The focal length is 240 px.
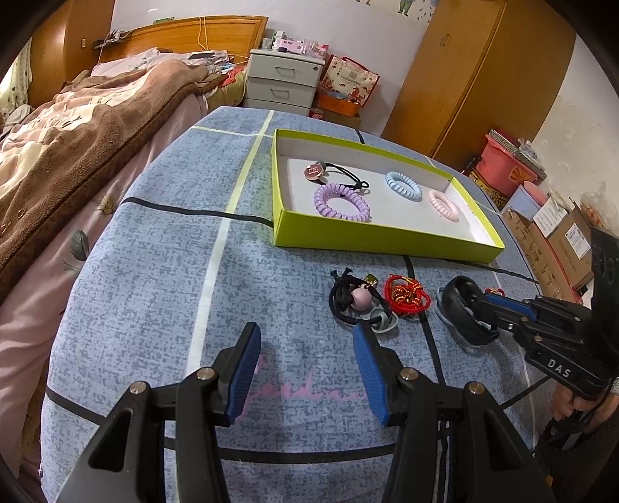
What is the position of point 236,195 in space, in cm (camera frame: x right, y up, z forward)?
(-5.9, 6.1, 19.4)

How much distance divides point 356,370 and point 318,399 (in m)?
0.030

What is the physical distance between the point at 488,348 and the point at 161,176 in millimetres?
350

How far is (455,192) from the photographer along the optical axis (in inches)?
11.89

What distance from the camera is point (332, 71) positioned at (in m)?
1.147

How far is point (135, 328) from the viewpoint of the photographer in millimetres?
108

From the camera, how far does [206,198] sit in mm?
184

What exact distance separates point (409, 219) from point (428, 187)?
125 millimetres

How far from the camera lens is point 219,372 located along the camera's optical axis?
76 mm

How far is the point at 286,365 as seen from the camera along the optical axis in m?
0.125

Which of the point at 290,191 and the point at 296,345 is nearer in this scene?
the point at 296,345

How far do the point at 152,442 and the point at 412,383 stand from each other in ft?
0.291

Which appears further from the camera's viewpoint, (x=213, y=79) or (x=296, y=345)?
(x=213, y=79)

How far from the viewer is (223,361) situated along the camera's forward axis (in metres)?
0.084

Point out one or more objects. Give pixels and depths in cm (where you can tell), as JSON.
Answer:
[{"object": "brown blanket", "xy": [77, 147]}, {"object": "blue coil", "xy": [403, 185], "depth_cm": 28.7}, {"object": "pink bead", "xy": [356, 301], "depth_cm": 15.0}, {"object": "wardrobe", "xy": [476, 77]}, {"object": "yellow-green box", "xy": [387, 243], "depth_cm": 18.2}, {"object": "black tie", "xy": [337, 174]}]

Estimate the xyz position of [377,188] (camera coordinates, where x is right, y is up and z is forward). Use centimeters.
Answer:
(8.4, 9.1, 25.9)

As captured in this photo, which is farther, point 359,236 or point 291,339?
point 359,236

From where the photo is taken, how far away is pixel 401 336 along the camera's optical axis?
0.152 metres
